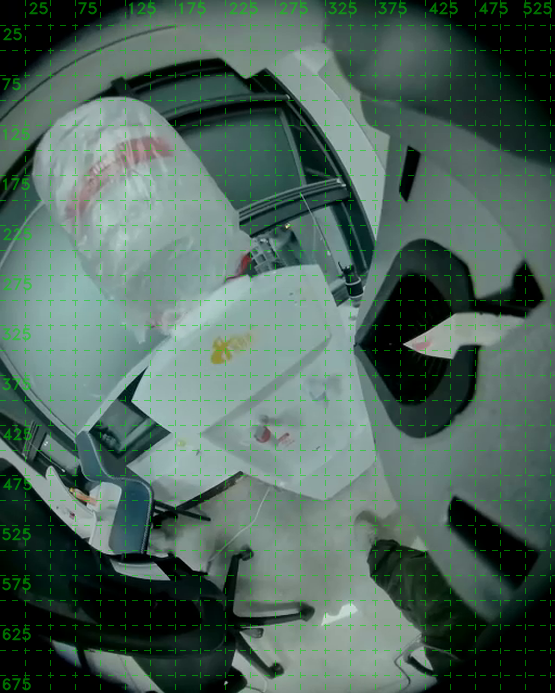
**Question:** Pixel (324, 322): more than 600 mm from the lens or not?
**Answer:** no

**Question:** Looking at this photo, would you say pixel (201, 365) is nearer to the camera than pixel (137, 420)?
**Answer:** yes

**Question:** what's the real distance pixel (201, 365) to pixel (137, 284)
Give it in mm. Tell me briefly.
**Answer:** approx 142 mm

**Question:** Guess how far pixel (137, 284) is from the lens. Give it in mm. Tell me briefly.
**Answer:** Close to 168 mm.

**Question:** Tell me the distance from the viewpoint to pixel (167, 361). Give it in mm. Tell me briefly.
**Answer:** Estimated at 163 mm.

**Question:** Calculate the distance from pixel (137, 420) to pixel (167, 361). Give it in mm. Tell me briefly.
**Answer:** The distance is about 1564 mm.

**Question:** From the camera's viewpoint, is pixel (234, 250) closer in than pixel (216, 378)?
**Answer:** no

